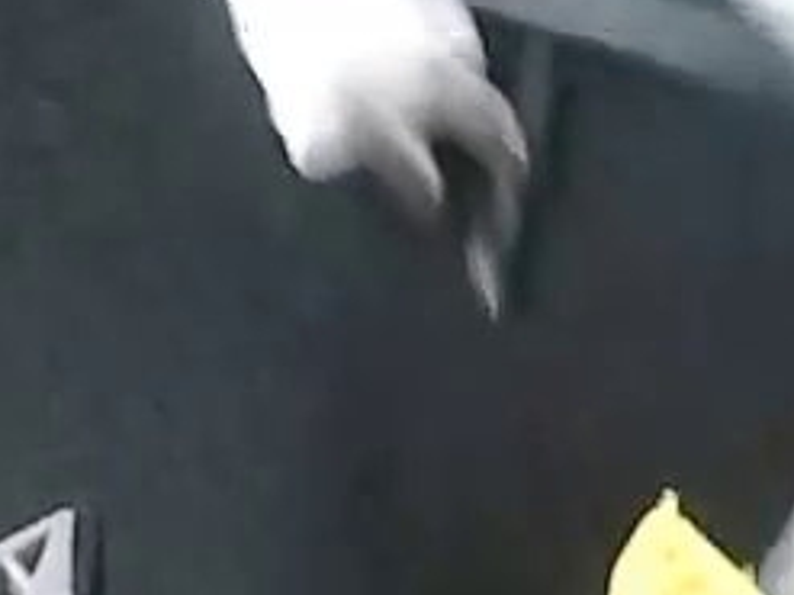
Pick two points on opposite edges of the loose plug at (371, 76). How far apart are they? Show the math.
Actual size ≈ 2.1 cm
Edge pixels: (274, 127), (474, 23)
Size in pixels = √((474 - 274)² + (127 - 23)²) = 225 px
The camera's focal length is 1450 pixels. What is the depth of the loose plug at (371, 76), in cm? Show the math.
Depth = focal length × actual size / size in pixels = 1450 × 2.1 / 225 = 13.5 cm
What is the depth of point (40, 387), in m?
0.14
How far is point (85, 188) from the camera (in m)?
0.14
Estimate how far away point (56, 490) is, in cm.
13.8
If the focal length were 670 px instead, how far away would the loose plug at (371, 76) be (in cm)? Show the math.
Depth = focal length × actual size / size in pixels = 670 × 2.1 / 225 = 6.3 cm
